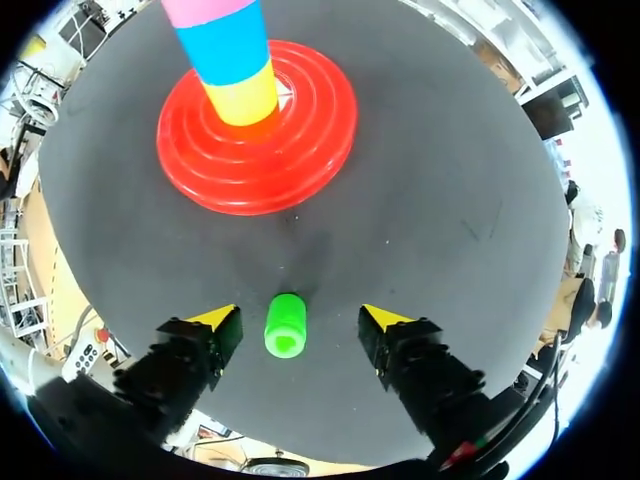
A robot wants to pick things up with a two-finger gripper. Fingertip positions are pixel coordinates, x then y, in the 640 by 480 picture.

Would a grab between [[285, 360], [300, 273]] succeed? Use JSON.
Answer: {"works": true}

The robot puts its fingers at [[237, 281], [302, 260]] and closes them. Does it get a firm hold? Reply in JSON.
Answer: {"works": false, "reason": "misses"}

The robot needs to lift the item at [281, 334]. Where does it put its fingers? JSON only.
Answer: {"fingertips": [[253, 313], [320, 323]]}

